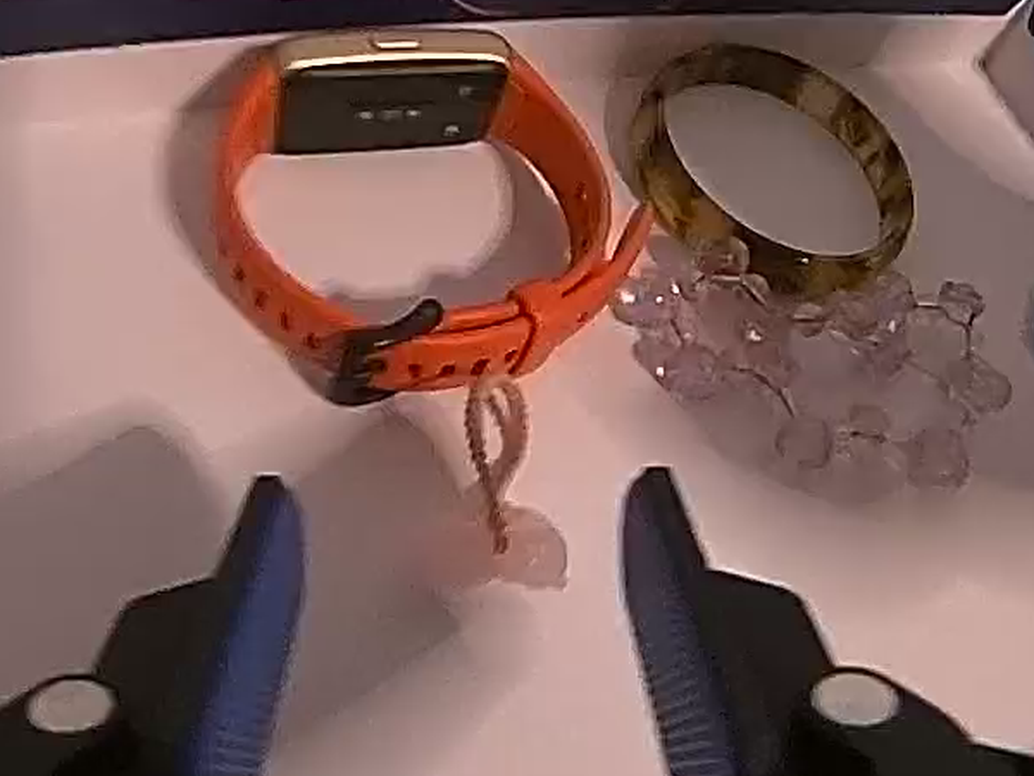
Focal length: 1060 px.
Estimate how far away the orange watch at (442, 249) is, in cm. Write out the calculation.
Real size ≈ 6.7 cm
Opposite edges: (272, 54), (540, 361)
Size in the image = √((540 - 272)² + (361 - 54)²) = 408 px
Depth = focal length · real size / size in the image = 1060 · 6.7 / 408 = 17.4 cm
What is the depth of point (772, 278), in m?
0.190
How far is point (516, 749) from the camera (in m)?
0.135
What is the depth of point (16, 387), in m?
0.151
